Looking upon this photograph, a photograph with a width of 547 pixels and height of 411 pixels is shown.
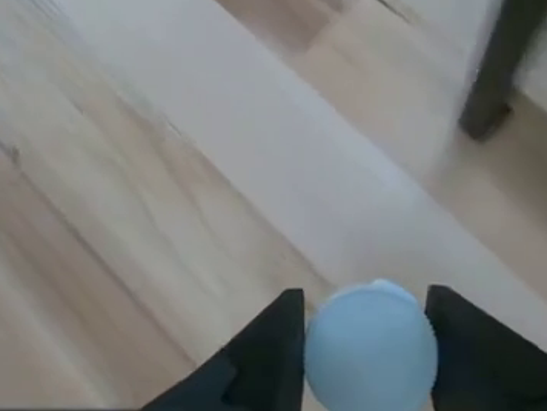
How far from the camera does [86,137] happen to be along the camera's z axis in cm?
19.6

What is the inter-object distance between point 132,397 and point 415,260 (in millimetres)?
109

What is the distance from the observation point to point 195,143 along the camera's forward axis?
18.4cm

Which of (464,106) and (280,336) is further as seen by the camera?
(464,106)

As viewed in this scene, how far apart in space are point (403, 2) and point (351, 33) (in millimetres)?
21

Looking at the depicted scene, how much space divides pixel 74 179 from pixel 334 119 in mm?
101

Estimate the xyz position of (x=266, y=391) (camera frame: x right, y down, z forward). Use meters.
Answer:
(-0.001, 0.025, 0.065)

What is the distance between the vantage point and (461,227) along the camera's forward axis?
0.514 ft

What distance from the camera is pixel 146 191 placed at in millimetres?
187

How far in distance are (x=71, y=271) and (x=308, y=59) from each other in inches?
4.58

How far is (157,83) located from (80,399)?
0.389ft

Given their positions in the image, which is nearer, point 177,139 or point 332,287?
point 332,287

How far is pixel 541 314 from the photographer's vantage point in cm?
14.7

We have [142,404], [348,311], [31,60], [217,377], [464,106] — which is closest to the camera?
[217,377]

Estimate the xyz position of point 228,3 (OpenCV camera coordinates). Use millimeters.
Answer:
(-16, -74, 189)

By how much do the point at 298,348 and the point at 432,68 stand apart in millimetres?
116

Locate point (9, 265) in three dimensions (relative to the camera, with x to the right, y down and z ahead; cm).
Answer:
(-10.0, 2.3, 19.7)

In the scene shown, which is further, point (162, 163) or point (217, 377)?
point (162, 163)

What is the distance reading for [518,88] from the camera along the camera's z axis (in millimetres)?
115

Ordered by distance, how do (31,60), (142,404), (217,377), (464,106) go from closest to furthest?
(217,377) < (464,106) < (142,404) < (31,60)

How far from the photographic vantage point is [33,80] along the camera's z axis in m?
0.206

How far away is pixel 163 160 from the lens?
0.613 ft

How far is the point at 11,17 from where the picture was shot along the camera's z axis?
0.700 feet
